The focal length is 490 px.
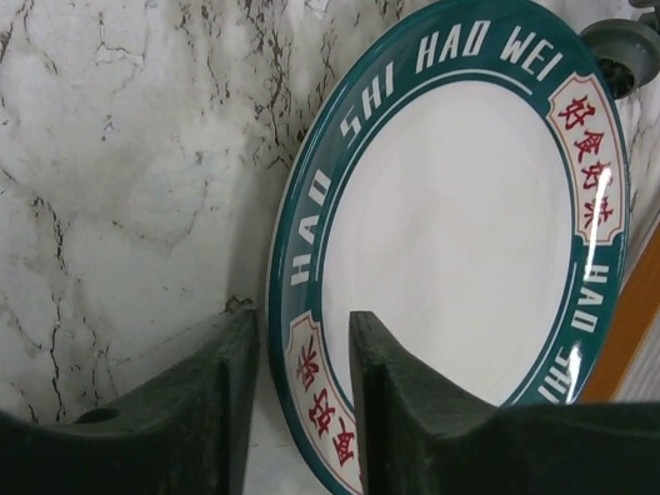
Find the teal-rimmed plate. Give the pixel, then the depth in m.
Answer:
(460, 243), 0.209 m

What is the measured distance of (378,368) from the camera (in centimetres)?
9.5

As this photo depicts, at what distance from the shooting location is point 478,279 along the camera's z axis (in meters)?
0.219

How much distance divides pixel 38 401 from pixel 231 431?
0.071 m

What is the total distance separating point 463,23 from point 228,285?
11.5cm

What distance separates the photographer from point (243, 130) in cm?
14.7

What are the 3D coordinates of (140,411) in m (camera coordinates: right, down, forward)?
(-0.029, 0.025, 0.074)

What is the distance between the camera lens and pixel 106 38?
12.3 cm

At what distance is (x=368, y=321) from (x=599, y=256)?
0.170 metres

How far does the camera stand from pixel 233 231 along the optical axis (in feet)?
0.491

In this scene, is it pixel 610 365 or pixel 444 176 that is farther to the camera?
pixel 610 365

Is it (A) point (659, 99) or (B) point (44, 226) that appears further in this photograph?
(A) point (659, 99)

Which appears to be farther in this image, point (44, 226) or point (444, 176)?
point (444, 176)

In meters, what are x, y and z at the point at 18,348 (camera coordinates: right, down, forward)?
(-0.078, 0.025, 0.121)

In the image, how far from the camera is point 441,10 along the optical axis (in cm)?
15.2

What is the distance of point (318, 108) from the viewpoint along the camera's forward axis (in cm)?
16.0

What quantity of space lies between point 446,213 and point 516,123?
0.163 feet

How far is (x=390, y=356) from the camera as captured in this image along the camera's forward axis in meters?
0.102
